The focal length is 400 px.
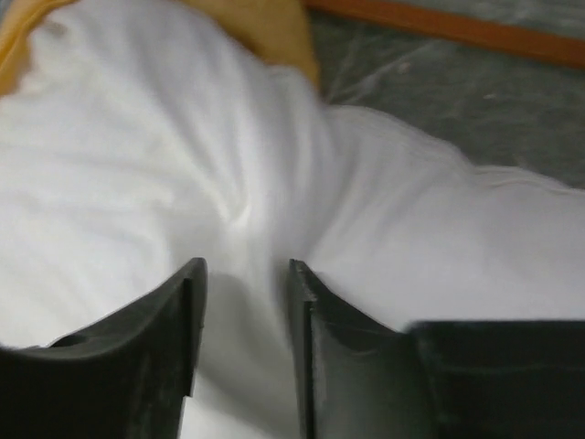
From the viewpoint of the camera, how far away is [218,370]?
16.3 centimetres

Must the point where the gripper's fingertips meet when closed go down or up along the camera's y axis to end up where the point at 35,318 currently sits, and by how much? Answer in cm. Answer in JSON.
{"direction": "down", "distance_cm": 2.9}

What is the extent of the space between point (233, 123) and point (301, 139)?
0.033m

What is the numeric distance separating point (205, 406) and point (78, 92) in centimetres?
16.2

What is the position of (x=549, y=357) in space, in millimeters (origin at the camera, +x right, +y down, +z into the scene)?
(21, 11, 34)

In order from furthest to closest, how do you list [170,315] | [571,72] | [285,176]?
[571,72] → [285,176] → [170,315]

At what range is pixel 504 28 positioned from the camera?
1.125 feet

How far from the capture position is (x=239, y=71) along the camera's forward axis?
0.651ft

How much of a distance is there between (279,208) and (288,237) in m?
0.013

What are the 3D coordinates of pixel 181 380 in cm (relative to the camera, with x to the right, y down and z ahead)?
(-2.9, 4.2, 10.3)

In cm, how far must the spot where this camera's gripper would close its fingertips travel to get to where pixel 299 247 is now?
3.3

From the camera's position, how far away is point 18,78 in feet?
0.675

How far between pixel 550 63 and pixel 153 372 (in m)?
0.394

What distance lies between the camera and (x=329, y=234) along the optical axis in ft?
0.595

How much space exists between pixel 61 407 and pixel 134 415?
0.070ft

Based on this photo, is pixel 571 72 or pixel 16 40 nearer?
pixel 16 40

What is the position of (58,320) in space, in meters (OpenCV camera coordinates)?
(-0.108, 0.047, 0.174)

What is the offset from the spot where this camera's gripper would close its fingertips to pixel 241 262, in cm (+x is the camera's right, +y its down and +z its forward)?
(-0.5, 0.0, 2.3)

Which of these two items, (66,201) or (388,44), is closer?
(66,201)

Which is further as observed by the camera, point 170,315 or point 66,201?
point 66,201

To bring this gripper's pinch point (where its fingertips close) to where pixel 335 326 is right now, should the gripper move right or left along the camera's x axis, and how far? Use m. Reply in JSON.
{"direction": "right", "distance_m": 0.025}

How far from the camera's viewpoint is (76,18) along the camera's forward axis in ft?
0.673

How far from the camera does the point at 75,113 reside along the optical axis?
0.194 metres

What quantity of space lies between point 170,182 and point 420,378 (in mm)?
162

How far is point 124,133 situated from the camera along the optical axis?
188mm

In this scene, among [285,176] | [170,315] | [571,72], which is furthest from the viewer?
[571,72]

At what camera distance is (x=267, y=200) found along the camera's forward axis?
171 mm
